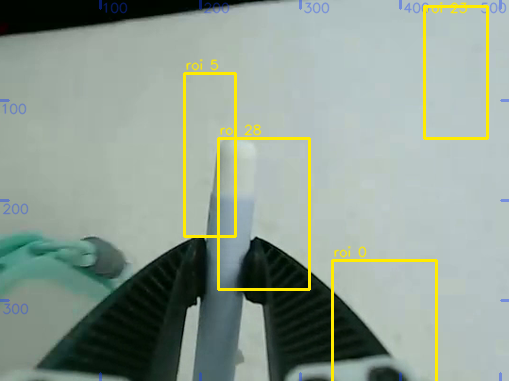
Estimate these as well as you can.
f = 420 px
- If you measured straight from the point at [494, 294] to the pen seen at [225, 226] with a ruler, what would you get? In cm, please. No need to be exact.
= 30
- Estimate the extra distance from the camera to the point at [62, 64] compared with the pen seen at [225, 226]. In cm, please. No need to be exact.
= 31
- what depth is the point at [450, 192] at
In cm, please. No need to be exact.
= 38
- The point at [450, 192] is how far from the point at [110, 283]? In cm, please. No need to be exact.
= 30
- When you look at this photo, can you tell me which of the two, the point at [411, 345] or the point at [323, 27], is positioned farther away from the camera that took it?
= point at [323, 27]
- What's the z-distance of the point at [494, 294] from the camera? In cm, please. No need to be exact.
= 35
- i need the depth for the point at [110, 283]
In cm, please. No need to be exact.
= 34
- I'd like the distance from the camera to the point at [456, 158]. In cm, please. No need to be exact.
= 39
